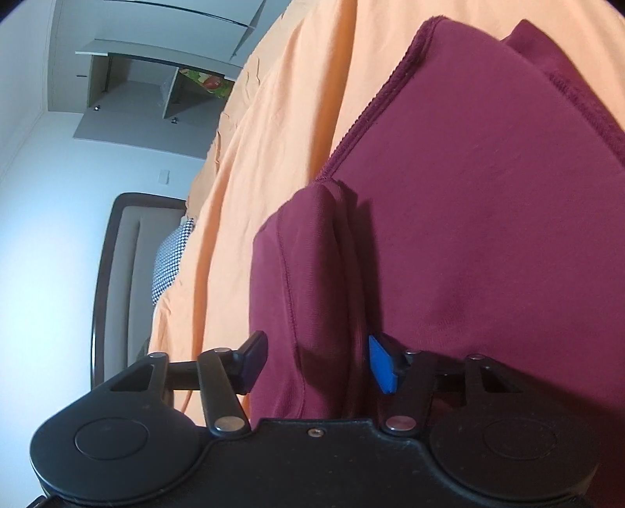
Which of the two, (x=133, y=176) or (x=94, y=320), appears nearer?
(x=94, y=320)

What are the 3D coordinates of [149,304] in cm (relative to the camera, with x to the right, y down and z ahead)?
(-103.9, 20.6, 157.9)

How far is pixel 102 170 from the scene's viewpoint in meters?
1.90

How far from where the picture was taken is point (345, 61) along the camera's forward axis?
0.800 feet

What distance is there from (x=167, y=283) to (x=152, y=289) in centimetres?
18.6

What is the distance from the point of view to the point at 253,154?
39.5cm

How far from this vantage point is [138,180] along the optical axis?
6.834 feet

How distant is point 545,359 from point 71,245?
2.44 m

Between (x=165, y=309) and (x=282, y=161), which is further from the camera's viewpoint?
(x=165, y=309)

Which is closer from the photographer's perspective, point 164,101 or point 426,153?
point 426,153

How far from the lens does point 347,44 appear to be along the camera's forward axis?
0.783ft

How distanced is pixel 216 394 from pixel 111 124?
3190 millimetres

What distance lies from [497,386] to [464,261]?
0.07 metres

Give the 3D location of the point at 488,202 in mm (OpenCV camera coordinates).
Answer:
(79, -32, 117)

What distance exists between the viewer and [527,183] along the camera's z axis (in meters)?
0.10

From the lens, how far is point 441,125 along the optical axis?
139 mm

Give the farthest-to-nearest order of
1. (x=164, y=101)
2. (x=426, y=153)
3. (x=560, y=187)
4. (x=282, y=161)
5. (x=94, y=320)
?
(x=164, y=101)
(x=94, y=320)
(x=282, y=161)
(x=426, y=153)
(x=560, y=187)

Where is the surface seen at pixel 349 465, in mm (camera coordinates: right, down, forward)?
(6, 39, 49)

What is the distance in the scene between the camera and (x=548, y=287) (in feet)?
0.30

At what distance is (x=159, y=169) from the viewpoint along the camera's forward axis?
224.4 cm

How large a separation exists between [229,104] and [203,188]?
493 millimetres

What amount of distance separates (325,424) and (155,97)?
358.2 centimetres

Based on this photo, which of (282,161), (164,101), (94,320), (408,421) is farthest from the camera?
(164,101)
